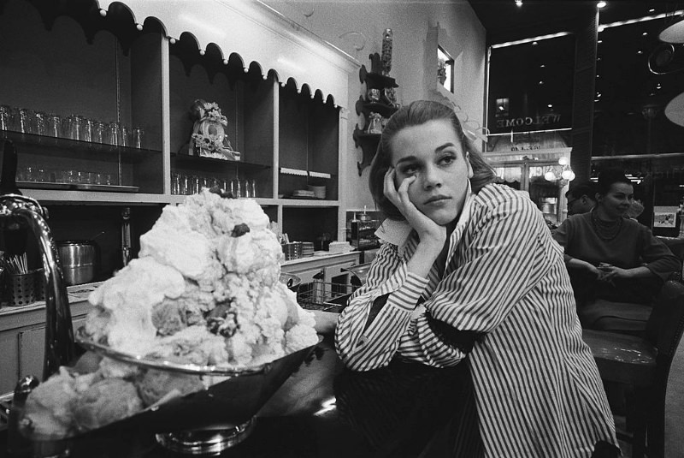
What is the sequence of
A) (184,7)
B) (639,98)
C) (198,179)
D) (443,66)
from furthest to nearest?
1. (639,98)
2. (443,66)
3. (198,179)
4. (184,7)

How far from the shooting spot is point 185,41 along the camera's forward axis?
2.69 m

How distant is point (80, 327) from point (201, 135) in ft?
7.99

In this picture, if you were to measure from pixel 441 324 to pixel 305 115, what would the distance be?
3486mm

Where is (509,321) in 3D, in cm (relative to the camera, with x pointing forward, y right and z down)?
(103, 42, 23)

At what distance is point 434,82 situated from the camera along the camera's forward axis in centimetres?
623

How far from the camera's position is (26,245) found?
202 centimetres

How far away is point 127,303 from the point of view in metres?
0.56

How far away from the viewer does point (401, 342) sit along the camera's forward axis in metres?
1.03

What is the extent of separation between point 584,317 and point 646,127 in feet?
24.0

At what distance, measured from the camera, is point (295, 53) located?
3.33m

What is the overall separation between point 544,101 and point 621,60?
1436mm

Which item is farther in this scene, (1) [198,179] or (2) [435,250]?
(1) [198,179]

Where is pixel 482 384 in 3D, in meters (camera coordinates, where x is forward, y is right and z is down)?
(0.96, 0.33, 0.36)

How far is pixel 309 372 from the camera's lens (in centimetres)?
97

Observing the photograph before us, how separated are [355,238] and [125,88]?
2.40 metres

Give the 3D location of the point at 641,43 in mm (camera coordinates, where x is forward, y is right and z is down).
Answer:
(7641, 5575, -3451)

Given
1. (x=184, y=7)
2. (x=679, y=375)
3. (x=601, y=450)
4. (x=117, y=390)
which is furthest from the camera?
(x=679, y=375)

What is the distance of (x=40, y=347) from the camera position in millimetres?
1801

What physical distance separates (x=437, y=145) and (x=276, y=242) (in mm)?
609

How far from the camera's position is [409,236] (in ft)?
4.30

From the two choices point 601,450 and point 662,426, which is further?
point 662,426
